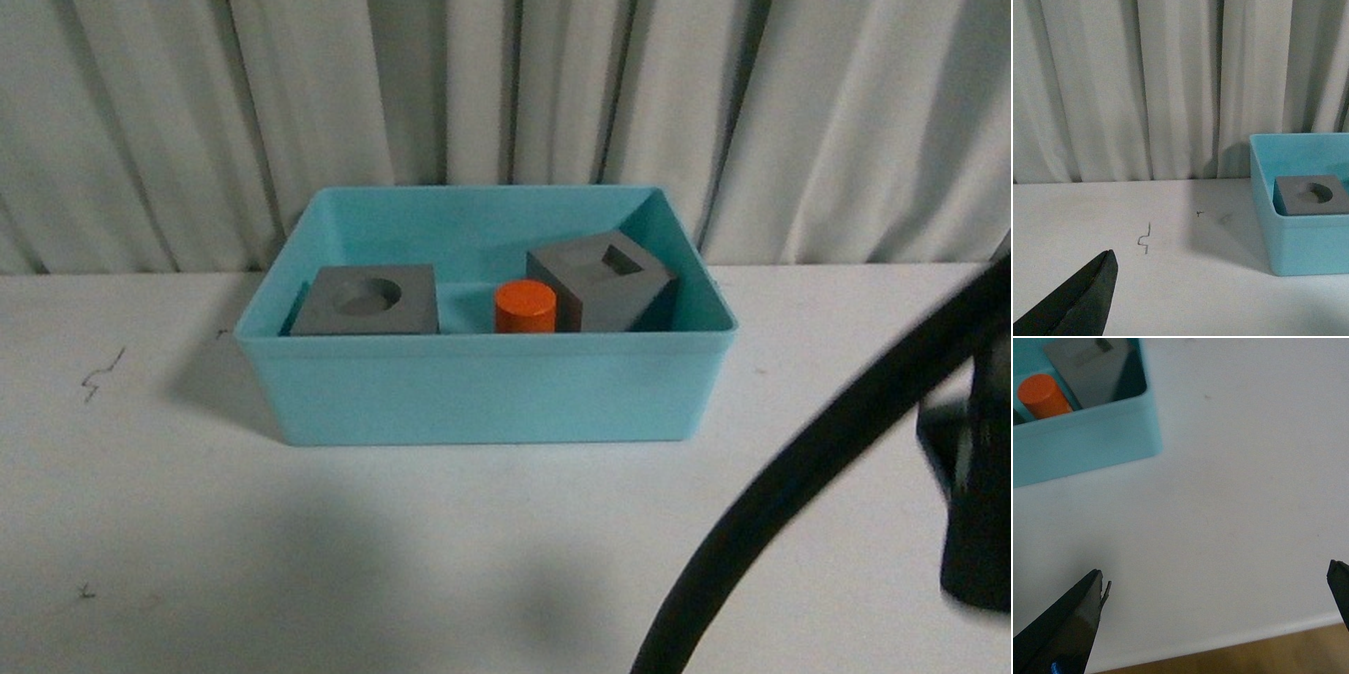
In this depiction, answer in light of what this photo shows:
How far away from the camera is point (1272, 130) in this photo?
1.901ft

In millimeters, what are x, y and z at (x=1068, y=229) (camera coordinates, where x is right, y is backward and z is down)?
(-172, -537, 96)

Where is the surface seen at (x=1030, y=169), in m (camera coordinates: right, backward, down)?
(-0.270, -0.639, 0.004)

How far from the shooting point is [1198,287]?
1.363ft

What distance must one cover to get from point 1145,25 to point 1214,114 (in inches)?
6.84

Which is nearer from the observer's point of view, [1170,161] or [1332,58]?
[1332,58]

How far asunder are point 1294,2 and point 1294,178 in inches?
10.20

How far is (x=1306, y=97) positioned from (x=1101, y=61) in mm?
338

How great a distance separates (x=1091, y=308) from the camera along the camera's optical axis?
8.5 cm

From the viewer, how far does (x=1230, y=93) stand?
0.537 metres

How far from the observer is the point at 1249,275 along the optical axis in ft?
1.399

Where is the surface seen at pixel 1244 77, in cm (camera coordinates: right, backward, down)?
(9.8, -51.8, -14.0)

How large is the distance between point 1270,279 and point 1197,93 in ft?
1.014

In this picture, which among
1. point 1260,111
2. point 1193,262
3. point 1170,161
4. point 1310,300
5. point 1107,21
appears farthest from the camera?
point 1170,161

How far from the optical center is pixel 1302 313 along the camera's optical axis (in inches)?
14.53

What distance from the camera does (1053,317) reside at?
0.073 meters

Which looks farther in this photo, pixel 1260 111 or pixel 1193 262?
pixel 1260 111

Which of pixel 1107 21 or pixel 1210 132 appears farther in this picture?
pixel 1210 132

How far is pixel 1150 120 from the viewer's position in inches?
22.73

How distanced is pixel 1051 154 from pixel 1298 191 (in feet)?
1.404

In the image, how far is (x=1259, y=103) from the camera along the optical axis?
54.9 centimetres

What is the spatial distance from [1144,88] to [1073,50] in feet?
0.380

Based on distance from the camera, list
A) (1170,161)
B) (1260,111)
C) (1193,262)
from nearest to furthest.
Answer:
(1193,262)
(1260,111)
(1170,161)
